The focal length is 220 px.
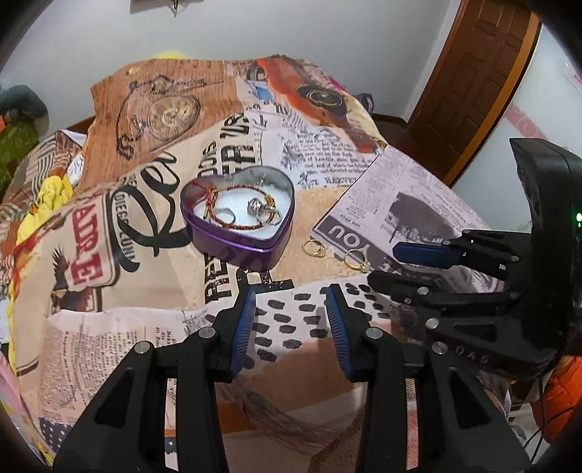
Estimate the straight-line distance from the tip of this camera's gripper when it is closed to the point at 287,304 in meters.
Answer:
0.03

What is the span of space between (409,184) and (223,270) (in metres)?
0.27

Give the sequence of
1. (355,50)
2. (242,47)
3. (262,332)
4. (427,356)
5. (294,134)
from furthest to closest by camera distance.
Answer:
(355,50) → (242,47) → (294,134) → (262,332) → (427,356)

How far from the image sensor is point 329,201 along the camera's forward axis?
23.7 cm

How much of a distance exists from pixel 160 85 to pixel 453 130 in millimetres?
2023

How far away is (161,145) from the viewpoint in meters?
0.38

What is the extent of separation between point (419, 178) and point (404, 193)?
0.06 m

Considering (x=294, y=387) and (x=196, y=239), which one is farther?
(x=196, y=239)

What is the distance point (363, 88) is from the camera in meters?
1.48

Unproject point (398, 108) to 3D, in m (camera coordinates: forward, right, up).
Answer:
(1.753, 1.039, 1.229)

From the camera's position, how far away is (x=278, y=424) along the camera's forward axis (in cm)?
8.8

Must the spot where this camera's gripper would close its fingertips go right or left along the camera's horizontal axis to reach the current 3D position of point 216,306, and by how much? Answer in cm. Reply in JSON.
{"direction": "left", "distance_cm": 5.2}

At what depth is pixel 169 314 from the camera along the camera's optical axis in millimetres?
140

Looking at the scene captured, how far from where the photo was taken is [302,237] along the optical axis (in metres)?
0.20

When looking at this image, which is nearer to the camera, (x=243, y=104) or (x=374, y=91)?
(x=243, y=104)

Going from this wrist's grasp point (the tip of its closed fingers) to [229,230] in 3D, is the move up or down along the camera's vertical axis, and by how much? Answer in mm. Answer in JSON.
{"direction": "up", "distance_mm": 38}

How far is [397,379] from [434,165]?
2049 mm

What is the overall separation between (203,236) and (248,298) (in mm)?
77

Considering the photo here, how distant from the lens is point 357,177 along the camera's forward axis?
27.6 cm

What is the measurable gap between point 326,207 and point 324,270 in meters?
0.08

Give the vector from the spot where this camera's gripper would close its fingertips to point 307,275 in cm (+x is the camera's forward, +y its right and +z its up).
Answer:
(4.5, 1.3, 0.2)

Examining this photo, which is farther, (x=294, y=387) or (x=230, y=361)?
(x=294, y=387)

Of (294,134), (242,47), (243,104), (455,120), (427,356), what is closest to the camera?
(427,356)

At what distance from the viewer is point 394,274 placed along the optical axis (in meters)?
0.14

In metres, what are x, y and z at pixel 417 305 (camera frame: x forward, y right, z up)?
(0.113, 0.074, -0.042)

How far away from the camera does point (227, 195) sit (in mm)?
194

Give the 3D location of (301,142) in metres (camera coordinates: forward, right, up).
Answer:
(0.295, 0.014, 0.128)
